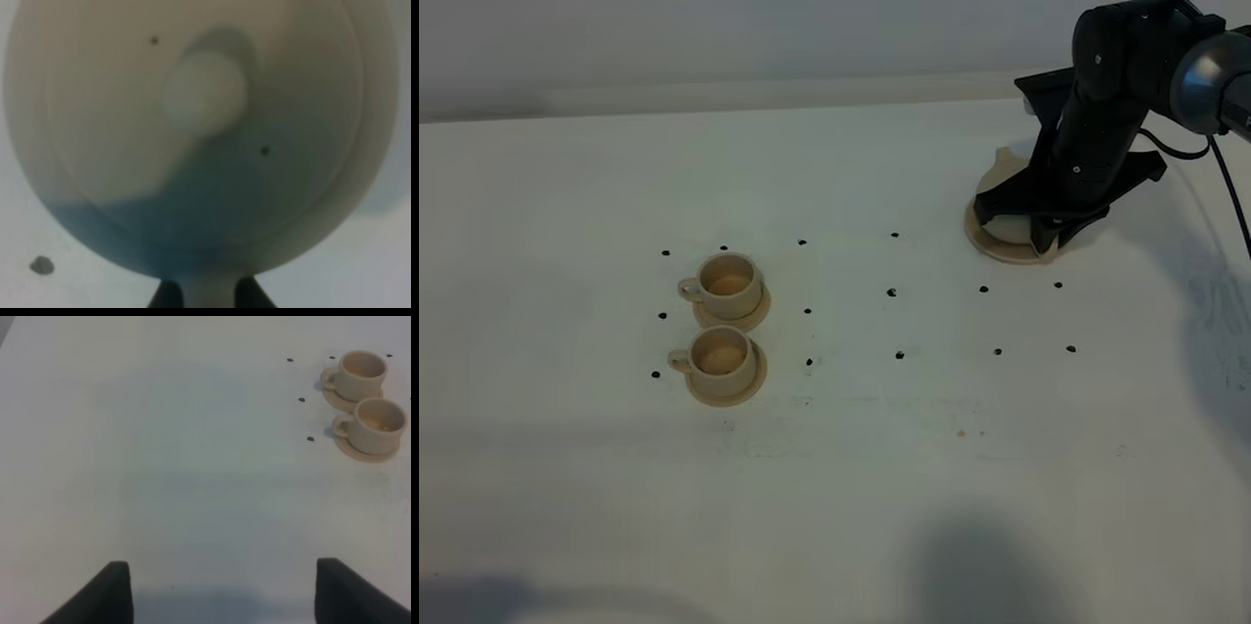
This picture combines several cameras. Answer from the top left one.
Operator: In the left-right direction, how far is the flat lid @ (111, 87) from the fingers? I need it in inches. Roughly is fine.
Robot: 1 inch to the left.
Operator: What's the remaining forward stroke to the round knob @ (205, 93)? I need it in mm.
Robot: 40 millimeters ahead.
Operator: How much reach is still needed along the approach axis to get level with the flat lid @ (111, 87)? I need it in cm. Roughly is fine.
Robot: Roughly 4 centimeters ahead of the tips.
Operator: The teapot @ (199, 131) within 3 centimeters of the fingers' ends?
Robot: no
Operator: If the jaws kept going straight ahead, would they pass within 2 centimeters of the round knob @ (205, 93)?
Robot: no
